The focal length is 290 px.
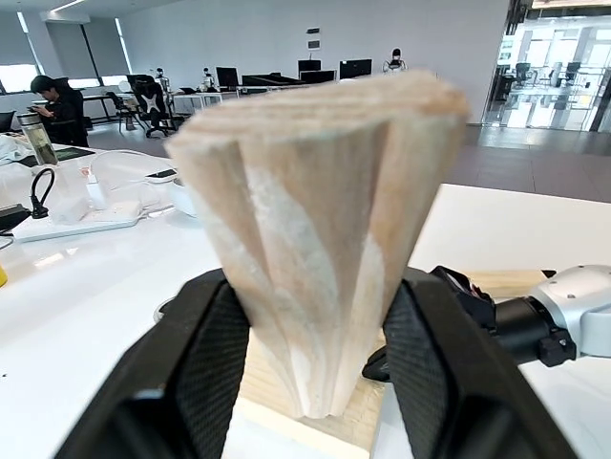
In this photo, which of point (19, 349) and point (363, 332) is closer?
point (363, 332)

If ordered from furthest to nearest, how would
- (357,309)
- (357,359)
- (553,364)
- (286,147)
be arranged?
1. (553,364)
2. (357,359)
3. (357,309)
4. (286,147)

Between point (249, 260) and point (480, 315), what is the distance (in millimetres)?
208

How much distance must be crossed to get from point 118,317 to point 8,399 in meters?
0.121

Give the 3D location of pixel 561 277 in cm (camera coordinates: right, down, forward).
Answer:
(19.5, 2.1, 22.6)

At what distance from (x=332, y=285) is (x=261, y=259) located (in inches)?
0.69

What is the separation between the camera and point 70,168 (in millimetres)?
1000

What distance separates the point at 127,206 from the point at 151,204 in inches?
2.21

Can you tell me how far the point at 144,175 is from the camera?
0.881 metres

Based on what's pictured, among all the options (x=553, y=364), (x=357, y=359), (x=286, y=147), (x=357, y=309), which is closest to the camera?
(x=286, y=147)

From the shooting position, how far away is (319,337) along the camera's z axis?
82 millimetres

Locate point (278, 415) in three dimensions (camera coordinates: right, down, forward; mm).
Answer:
(-27, 130, 230)

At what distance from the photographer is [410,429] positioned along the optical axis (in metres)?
0.067

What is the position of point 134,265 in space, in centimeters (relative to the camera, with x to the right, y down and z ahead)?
(-28.5, 2.4, 46.6)

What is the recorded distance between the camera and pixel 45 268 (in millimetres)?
474

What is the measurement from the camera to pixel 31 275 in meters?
0.457

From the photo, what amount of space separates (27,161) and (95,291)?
117.0 centimetres

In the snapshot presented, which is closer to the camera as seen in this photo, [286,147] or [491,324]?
[286,147]

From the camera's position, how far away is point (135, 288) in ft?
1.356

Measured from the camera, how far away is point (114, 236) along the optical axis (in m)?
0.562

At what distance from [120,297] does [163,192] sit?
41.7 centimetres

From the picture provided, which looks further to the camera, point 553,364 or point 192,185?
point 553,364

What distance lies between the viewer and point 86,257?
0.496 m
